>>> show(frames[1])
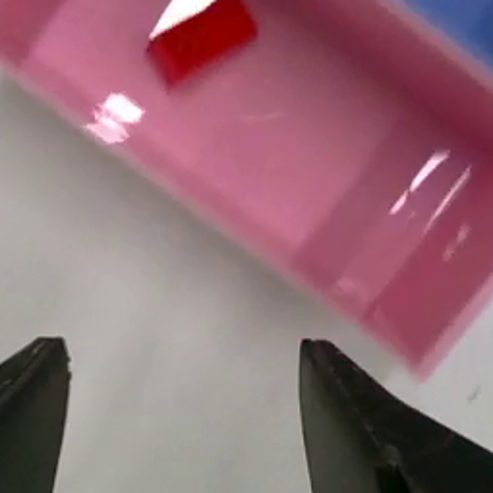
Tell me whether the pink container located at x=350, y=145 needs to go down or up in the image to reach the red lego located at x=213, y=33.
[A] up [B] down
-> A
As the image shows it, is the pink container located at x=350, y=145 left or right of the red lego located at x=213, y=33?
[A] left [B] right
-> B
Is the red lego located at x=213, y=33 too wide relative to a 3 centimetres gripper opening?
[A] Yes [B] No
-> B
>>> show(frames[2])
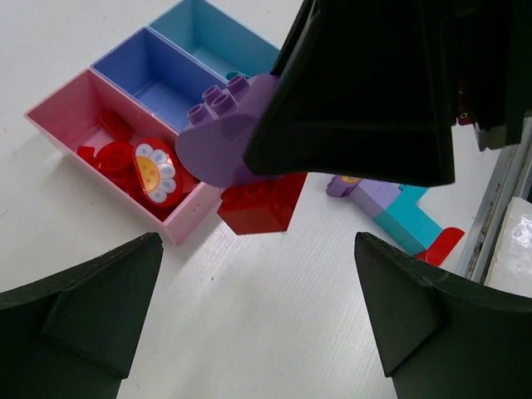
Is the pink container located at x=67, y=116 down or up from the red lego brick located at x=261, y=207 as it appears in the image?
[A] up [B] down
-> A
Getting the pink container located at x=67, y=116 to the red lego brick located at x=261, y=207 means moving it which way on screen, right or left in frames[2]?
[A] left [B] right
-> B
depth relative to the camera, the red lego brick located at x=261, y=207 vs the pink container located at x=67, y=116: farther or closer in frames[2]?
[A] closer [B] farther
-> A
